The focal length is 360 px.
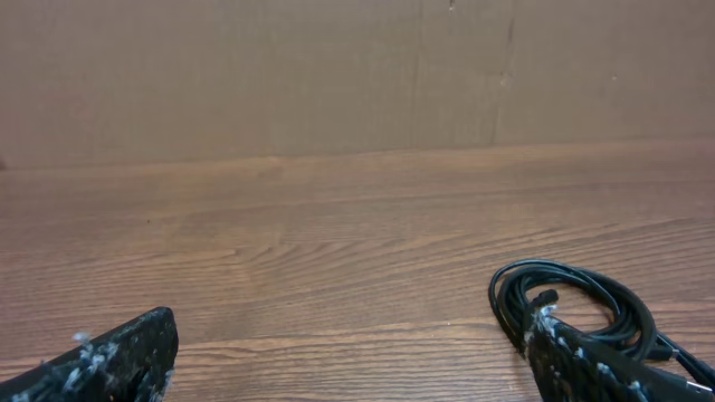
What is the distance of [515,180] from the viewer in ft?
1.713

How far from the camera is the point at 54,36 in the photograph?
50.2 cm

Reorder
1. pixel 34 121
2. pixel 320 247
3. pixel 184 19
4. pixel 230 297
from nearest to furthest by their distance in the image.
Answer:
pixel 230 297 < pixel 320 247 < pixel 184 19 < pixel 34 121

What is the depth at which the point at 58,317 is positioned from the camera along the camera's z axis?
12.42 inches

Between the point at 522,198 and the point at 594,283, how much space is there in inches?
7.04

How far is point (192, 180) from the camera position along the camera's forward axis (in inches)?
21.29

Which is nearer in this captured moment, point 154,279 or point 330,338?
point 330,338

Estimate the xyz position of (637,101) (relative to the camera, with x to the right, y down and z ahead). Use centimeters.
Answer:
(49.1, -17.8, 63.2)

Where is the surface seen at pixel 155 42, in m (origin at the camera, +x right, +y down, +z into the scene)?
(-0.291, -0.229, 0.516)

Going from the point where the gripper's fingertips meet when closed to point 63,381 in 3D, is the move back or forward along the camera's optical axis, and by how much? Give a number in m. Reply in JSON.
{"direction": "back", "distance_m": 0.035}

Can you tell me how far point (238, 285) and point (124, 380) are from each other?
28.2 centimetres

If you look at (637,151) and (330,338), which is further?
(637,151)

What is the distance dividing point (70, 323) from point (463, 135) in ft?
1.904

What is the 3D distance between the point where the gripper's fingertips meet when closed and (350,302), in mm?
238

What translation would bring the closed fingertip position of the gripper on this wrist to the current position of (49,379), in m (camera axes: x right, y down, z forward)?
(-0.049, -0.005, -0.037)

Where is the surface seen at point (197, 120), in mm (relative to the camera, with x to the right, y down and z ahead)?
(-257, -131, 576)

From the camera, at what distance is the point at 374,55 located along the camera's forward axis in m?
0.553

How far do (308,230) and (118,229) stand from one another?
0.230 m

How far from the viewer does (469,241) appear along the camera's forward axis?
401mm

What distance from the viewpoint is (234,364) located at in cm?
27.4

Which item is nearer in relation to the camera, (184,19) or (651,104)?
(184,19)

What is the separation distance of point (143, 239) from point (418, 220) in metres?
0.320

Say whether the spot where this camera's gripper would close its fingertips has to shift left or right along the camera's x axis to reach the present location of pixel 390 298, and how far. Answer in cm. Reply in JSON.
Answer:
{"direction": "right", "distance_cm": 3.0}

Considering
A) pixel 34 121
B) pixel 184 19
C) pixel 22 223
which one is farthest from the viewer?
pixel 34 121

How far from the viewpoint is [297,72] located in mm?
555

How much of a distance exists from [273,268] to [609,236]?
0.371m

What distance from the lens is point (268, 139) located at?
60.2cm
